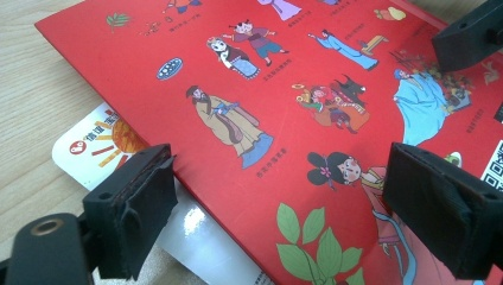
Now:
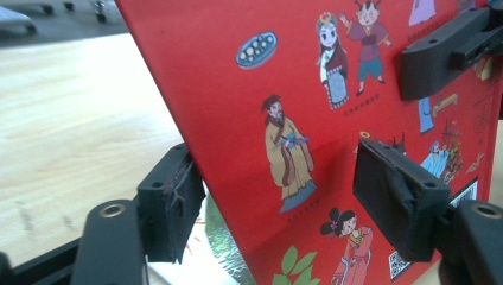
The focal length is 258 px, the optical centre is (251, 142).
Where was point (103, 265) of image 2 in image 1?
on the gripper
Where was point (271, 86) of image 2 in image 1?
moved
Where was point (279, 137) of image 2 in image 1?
moved
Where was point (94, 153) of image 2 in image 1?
[12, 28]
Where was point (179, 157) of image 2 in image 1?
on the gripper
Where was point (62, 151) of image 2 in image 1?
out of view
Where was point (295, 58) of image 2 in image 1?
moved
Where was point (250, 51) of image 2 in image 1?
moved
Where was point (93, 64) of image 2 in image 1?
out of view
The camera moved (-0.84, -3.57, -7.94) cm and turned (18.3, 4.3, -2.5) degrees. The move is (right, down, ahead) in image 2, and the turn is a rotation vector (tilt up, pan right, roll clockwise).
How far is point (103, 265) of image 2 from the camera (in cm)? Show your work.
Match in image 1: it moves with the camera, so can't triangulate
Depth by eye: about 4.8 cm
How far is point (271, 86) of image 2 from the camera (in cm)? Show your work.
Match in image 1: it moved, so can't triangulate
Depth by eye: about 8.2 cm
